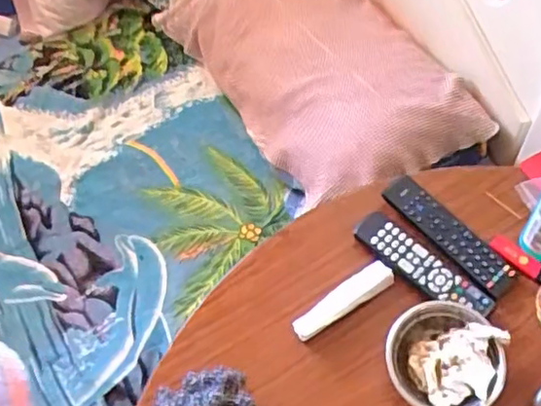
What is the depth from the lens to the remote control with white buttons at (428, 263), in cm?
75.3
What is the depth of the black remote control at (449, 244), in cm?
77.6
